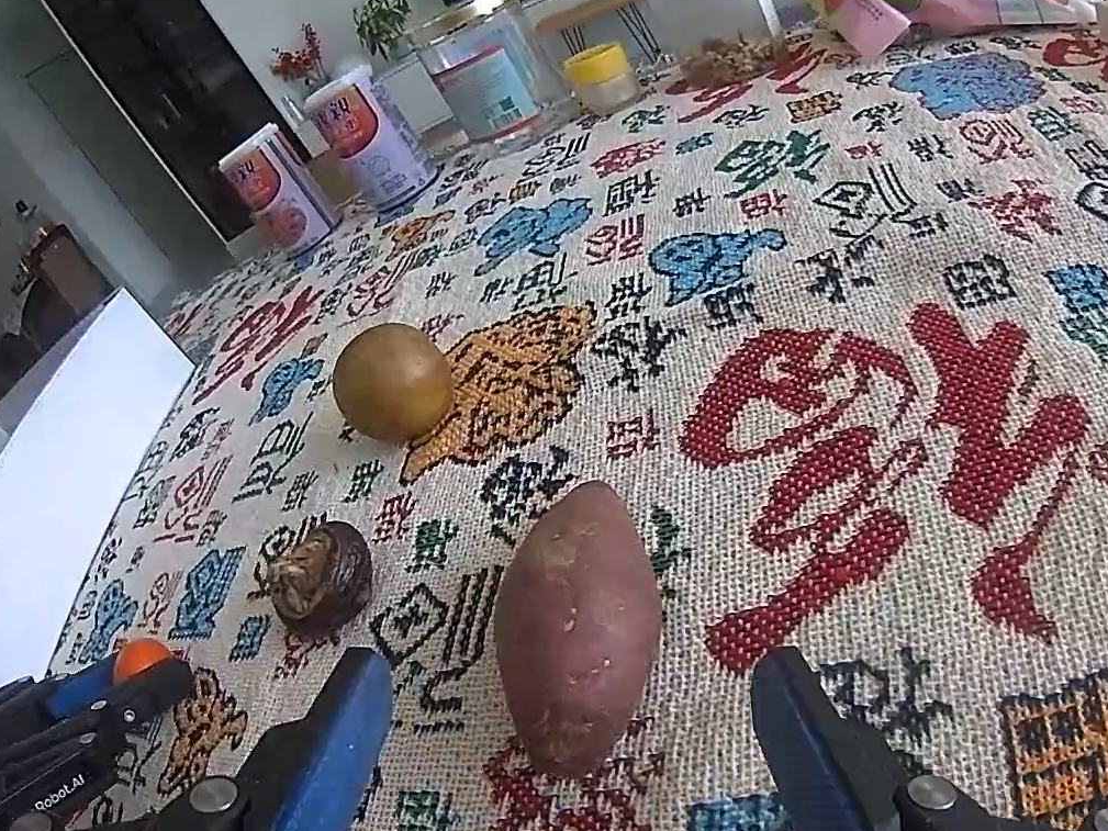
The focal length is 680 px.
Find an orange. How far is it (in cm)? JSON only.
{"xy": [143, 658], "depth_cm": 24.2}
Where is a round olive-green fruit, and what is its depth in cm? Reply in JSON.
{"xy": [393, 383], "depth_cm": 25.3}
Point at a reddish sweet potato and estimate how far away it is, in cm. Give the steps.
Position in the image: (577, 625)
Opposite edges: (494, 644), (662, 619)
Apparent span = √((662 − 494)² + (644 − 619)²) = 170 px
True span ≈ 3.9 cm
Depth = focal length × true span / apparent span = 680 × 3.9 / 170 = 15.6 cm
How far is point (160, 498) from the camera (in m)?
0.380
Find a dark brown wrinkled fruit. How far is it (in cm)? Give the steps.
Position in the image: (322, 581)
Opposite edges: (292, 544), (354, 618)
Apparent span = √((354 − 292)² + (618 − 544)²) = 97 px
True span ≈ 3.3 cm
Depth = focal length × true span / apparent span = 680 × 3.3 / 97 = 23.1 cm
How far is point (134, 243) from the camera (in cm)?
372.3
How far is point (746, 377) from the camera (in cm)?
21.7
